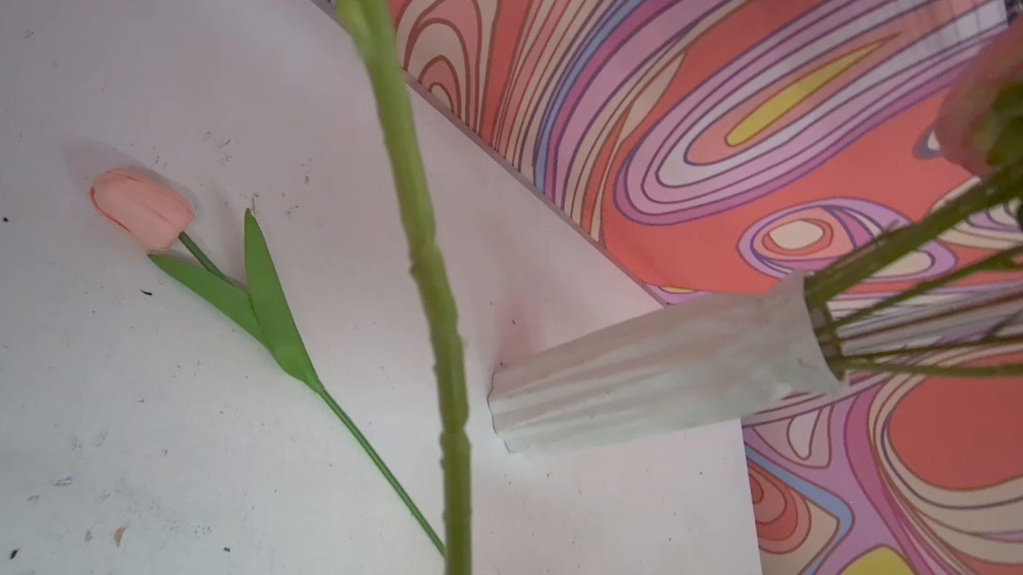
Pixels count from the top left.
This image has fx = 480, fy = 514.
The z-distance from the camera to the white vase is 0.288 m.
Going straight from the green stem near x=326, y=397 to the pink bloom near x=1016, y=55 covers 0.383 m.
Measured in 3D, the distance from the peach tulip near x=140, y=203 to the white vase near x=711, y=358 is 0.332 m.
